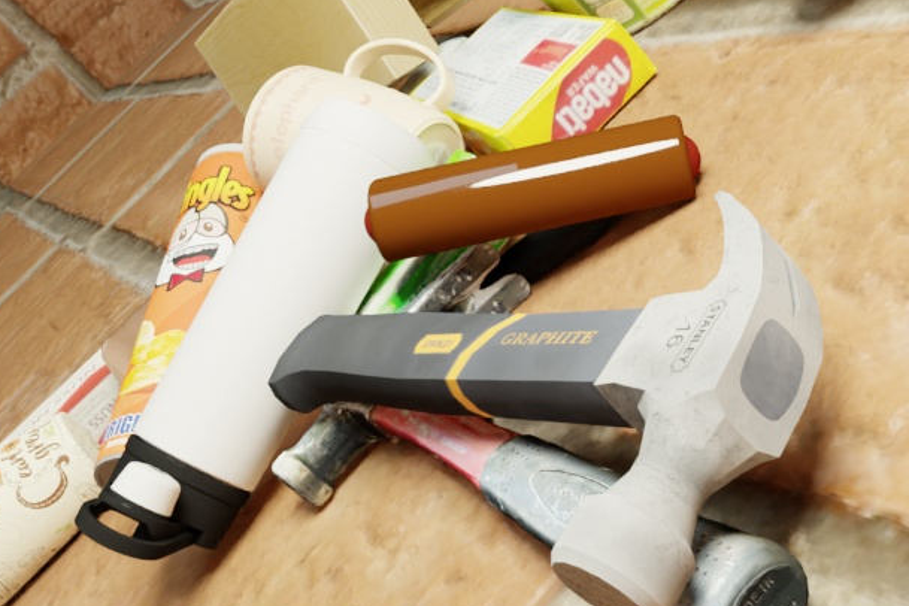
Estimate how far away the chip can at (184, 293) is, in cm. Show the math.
Opposite edges: (247, 168), (97, 473)
Physical span across the view ≈ 19.0 cm
Span in pixels = sqrt((247 - 97)^2 + (473 - 168)^2) = 340 px
Focal length ≈ 1370 px
Depth = focal length * physical span / span in pixels = 1370 * 19.0 / 340 = 76.6 cm
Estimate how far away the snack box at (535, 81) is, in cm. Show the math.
Opposite edges: (447, 109), (654, 65)
Physical span across the view ≈ 12.7 cm
Span in pixels = sqrt((654 - 447)^2 + (109 - 65)^2) = 212 px
Depth = focal length * physical span / span in pixels = 1370 * 12.7 / 212 = 82.1 cm
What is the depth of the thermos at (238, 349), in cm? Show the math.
Opposite edges: (384, 119), (136, 558)
Physical span across the view ≈ 23.9 cm
Span in pixels = sqrt((384 - 136)^2 + (558 - 119)^2) = 504 px
Depth = focal length * physical span / span in pixels = 1370 * 23.9 / 504 = 65.0 cm
